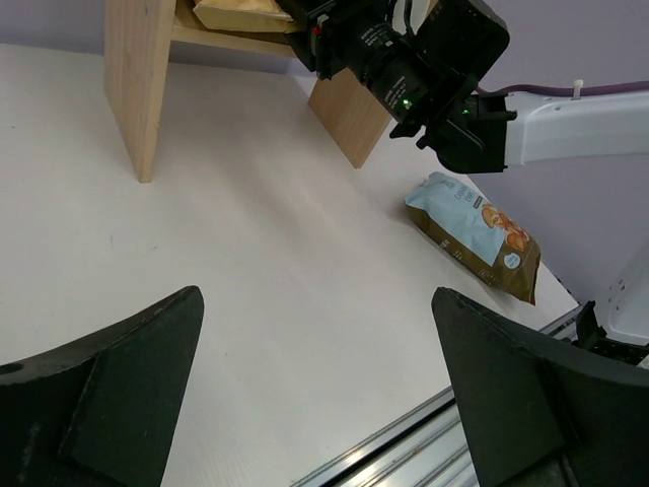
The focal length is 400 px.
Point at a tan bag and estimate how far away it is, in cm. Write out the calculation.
Pixel: (241, 15)
Endpoints: (197, 16), (289, 16)
Size in the image = 289 − 197 = 92 px
True size ≈ 9.0 cm
Distance from the camera = focal length × true size ÷ size in the image = 400 × 9.0 ÷ 92 = 39.1 cm
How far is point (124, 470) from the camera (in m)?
0.090
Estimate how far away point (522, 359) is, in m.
0.086
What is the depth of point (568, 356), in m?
0.083
